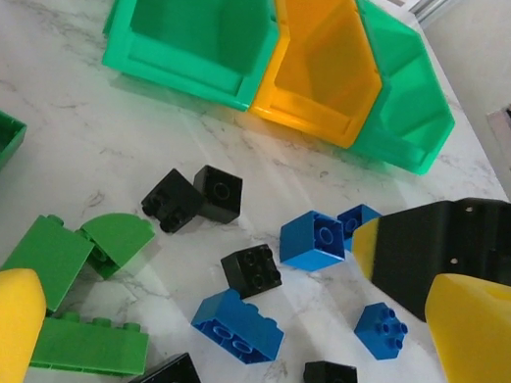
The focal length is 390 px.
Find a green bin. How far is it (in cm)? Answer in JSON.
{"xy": [191, 27], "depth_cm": 37.1}
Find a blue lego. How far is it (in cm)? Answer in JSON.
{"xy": [230, 321], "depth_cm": 22.5}
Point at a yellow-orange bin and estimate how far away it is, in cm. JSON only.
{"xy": [321, 85], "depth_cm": 40.8}
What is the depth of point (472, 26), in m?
0.726
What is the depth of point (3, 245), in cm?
20.8
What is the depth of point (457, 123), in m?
0.633
